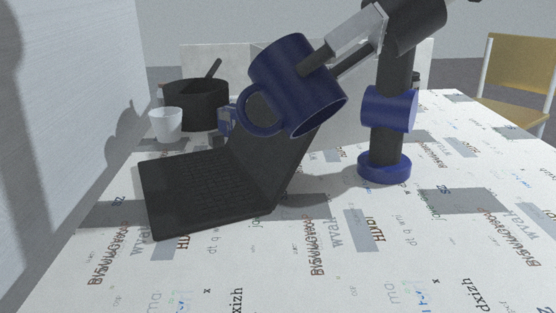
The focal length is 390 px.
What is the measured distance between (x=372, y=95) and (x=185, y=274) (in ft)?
1.646

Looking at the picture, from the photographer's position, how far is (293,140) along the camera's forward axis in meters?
0.762

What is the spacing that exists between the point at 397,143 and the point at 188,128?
1.992 ft

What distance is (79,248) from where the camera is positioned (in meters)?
0.670

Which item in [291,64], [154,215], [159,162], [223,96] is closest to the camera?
[291,64]

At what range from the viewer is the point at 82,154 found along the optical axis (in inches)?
36.85

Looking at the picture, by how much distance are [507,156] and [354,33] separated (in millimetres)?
794

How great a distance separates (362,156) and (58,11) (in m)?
0.741

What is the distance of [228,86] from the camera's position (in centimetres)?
118.7

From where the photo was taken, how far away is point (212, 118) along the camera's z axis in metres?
1.155

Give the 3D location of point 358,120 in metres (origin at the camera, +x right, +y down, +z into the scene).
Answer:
(0.212, -0.095, 1.026)

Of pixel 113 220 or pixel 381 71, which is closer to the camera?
pixel 113 220

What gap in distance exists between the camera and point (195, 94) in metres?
1.105

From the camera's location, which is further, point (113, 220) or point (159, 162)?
point (159, 162)

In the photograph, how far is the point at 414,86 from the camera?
119.9 cm

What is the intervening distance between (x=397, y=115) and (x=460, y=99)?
2.449 ft

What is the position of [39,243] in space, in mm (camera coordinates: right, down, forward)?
(-456, 167, 748)

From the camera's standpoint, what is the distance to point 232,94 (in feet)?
5.877

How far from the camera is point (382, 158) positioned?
33.41 inches

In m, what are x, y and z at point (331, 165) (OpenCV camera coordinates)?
(0.127, 0.022, 0.938)

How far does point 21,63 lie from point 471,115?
3.945 feet

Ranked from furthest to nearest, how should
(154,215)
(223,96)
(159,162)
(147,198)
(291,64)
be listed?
(223,96) → (159,162) → (147,198) → (154,215) → (291,64)
